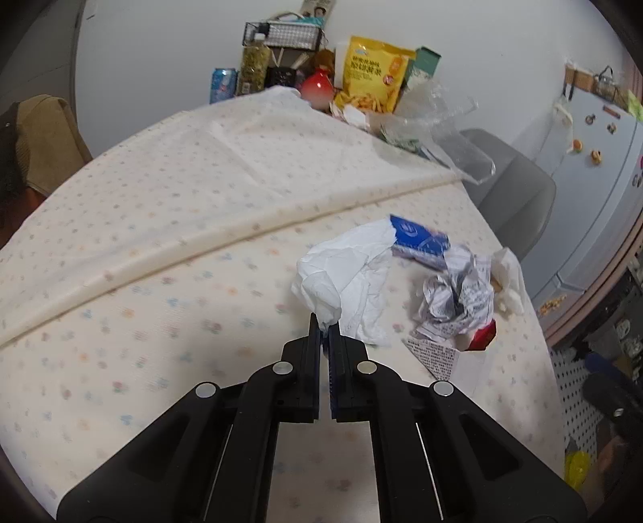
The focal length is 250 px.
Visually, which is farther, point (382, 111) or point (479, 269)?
point (382, 111)

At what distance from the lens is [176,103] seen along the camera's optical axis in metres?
0.804

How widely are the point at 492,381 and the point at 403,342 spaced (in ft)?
0.317

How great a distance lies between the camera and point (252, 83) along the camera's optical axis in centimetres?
58.5

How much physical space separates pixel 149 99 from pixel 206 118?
2.774 ft

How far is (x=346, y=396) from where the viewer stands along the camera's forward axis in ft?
0.230

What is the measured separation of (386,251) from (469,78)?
1.039 meters

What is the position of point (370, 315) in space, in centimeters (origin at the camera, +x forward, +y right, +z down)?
(16.1, 3.3, 3.9)

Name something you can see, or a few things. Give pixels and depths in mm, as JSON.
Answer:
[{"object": "blue packet", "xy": [420, 241], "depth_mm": 228}, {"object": "white crumpled tissue", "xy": [342, 278], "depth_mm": 137}, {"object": "table", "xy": [161, 250], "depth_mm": 153}]

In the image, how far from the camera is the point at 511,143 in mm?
818

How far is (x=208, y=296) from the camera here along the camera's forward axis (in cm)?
15.8

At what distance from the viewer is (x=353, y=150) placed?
16.84 inches

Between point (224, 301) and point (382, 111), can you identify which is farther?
point (382, 111)

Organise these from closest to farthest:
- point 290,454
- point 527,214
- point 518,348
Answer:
point 290,454, point 518,348, point 527,214

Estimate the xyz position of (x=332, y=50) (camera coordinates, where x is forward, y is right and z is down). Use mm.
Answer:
(662, 39, -752)

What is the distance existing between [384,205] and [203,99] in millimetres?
979

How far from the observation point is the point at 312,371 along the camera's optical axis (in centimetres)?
8.1

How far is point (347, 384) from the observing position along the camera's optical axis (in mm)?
75
